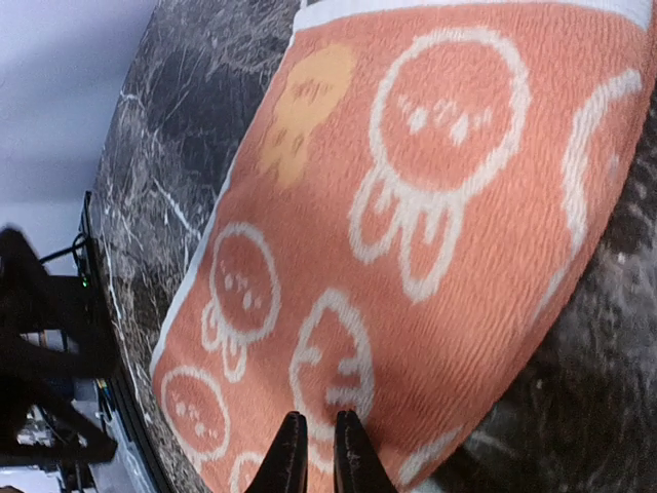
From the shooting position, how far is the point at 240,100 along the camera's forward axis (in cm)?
17.6

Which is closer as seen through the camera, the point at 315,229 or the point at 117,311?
the point at 315,229

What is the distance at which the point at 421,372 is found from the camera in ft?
0.258

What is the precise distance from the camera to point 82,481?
0.547 metres

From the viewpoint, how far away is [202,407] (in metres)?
0.151

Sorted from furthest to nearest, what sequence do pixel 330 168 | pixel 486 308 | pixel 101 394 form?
pixel 101 394 > pixel 330 168 > pixel 486 308

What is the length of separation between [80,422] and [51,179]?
0.481 metres

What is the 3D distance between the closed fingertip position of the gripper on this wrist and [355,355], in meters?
0.024

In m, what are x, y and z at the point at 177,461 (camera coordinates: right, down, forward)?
(-0.106, 0.159, 0.214)

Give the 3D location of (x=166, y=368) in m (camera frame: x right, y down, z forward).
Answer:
(-0.083, 0.066, 0.172)

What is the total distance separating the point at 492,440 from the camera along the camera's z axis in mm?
80

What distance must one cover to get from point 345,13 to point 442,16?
0.047 meters

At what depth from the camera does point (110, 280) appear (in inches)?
13.33

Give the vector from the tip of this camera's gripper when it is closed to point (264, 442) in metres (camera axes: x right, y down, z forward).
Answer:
(-0.022, 0.025, 0.029)

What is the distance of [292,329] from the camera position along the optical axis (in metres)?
0.116

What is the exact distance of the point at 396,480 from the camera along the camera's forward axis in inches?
3.10

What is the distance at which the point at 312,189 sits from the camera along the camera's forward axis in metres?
0.111

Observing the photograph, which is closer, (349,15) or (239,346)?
(349,15)

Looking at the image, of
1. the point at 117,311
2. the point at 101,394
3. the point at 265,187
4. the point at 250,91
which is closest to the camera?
the point at 265,187

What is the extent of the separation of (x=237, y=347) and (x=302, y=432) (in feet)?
0.204

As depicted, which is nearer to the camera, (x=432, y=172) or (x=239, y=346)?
(x=432, y=172)

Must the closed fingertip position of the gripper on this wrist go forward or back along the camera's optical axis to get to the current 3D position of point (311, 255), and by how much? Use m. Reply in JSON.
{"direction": "forward", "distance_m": 0.017}

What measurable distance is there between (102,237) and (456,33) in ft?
1.431

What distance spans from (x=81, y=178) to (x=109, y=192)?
18.9 cm

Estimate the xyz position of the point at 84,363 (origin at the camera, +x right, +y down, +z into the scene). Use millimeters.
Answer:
(-86, 42, 104)

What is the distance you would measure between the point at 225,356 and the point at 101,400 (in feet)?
1.200

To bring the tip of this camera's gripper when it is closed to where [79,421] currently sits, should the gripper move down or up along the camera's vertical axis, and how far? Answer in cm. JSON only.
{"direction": "down", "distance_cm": 4.2}
